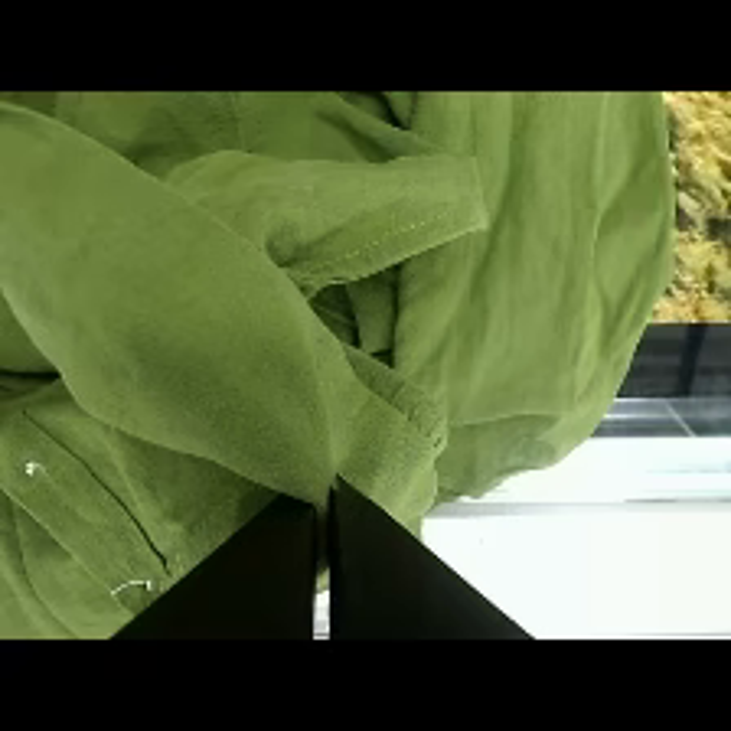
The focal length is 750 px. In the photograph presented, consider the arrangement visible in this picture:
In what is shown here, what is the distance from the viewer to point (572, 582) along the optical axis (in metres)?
0.449

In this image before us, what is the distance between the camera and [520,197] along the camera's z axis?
29.5 centimetres

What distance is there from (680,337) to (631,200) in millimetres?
105

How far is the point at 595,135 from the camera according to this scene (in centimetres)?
29.4

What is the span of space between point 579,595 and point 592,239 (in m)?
0.239

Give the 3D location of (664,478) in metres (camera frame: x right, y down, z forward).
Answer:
(0.196, 0.041, 0.424)

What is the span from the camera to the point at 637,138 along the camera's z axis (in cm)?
30.4

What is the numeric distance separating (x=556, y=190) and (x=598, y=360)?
89mm

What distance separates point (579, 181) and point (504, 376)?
0.279 feet

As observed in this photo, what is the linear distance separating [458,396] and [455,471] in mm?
76

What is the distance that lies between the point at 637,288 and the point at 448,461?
0.122 metres

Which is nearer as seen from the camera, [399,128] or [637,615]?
[399,128]

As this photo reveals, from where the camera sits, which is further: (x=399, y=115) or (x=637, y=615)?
(x=637, y=615)

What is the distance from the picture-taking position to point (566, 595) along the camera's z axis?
1.484 ft

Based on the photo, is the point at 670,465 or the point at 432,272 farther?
the point at 670,465

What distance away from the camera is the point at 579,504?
433 mm

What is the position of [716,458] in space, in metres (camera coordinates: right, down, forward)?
(0.222, 0.029, 0.417)

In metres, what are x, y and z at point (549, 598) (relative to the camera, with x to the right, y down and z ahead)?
(0.141, 0.117, 0.454)

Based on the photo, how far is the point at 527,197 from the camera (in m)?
0.295

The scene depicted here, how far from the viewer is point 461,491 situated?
0.407m

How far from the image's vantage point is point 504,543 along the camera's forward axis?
44.3cm
